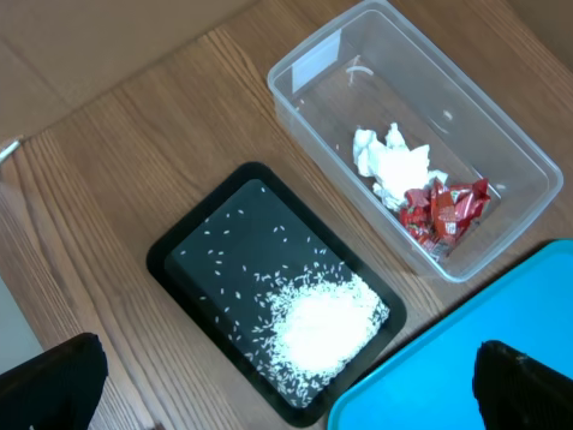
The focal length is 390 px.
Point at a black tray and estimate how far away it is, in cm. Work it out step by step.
Position in the image: (254, 205)
Opposite edges: (192, 209), (358, 375)
Apparent size = √((358 - 192)² + (375 - 209)²) = 235 px
Real size ≈ 28.8 cm
Depth = focal length · real size / apparent size = 390 · 28.8 / 235 = 47.8 cm
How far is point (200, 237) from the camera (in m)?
0.495
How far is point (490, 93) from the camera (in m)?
0.558
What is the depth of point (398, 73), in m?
0.525
